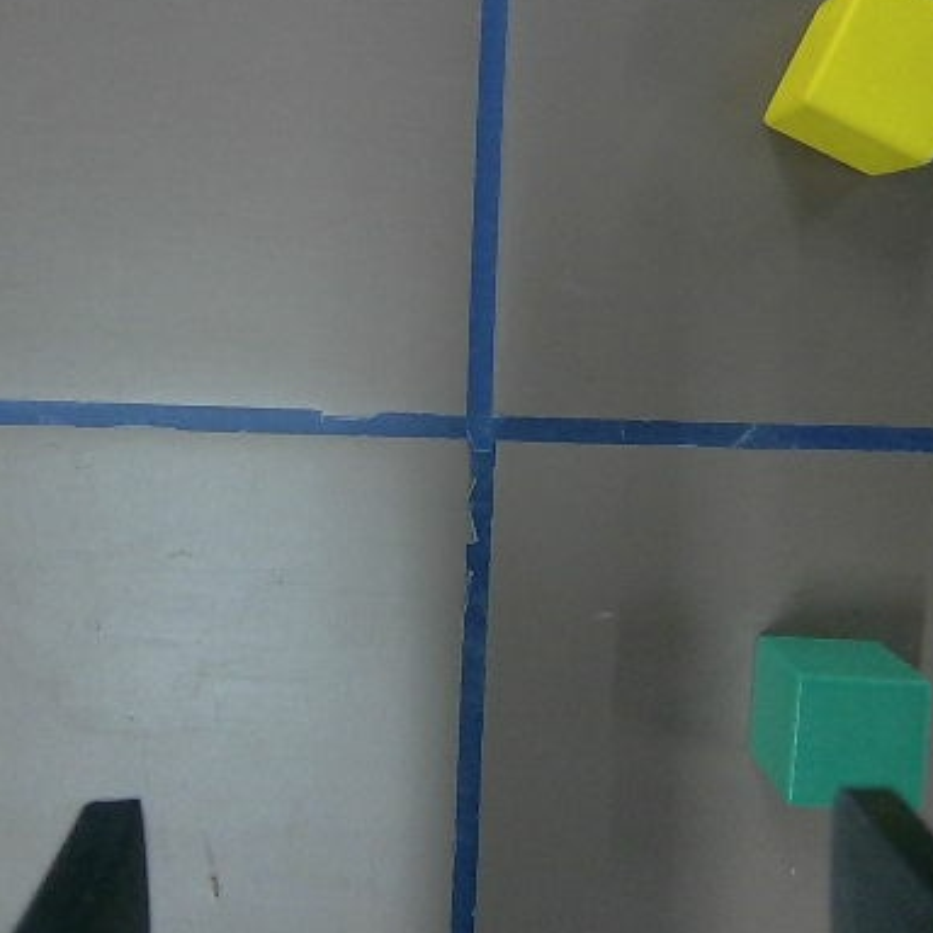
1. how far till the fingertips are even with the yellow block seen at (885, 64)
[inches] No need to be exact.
9 in along the approach axis.
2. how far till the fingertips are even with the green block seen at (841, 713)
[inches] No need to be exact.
9 in along the approach axis.
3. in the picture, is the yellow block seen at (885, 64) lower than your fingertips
No.
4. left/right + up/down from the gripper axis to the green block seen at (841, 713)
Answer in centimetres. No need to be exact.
Go 15 cm to the right and 8 cm down.
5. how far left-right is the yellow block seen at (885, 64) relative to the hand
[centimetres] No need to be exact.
Something like 15 cm to the right.
